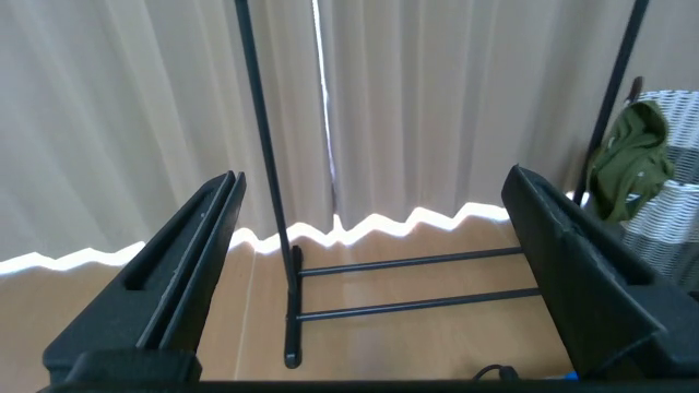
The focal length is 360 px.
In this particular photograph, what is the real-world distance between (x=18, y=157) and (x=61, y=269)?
15.25 inches

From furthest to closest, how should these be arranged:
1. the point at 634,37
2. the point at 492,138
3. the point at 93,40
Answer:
the point at 492,138 > the point at 93,40 > the point at 634,37

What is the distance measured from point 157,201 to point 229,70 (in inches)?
19.20

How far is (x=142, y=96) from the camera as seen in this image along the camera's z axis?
0.94m

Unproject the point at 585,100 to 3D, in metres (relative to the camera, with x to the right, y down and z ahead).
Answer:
(0.701, -0.270, 1.024)

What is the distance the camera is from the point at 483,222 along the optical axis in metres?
1.20

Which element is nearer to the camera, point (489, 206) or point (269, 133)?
point (269, 133)

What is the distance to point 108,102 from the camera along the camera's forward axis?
36.52 inches

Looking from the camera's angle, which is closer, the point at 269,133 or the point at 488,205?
the point at 269,133

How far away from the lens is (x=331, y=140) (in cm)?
102.1

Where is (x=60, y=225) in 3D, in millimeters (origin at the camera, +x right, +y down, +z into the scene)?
(-897, 100, 1117)

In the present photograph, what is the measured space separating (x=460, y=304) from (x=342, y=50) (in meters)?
0.73

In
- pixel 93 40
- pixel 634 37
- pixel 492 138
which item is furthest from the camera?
pixel 492 138

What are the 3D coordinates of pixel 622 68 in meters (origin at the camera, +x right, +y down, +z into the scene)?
(0.583, -0.264, 0.741)

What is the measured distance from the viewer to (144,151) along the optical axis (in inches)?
39.75

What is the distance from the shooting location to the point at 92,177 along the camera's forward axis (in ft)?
3.40

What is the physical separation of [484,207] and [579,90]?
17.44 inches

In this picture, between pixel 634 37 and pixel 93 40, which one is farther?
pixel 93 40

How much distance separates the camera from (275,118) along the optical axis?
0.97 meters

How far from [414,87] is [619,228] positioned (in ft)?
1.87

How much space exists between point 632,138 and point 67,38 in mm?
1229

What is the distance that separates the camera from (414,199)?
115.7cm

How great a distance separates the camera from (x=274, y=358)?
0.86 metres
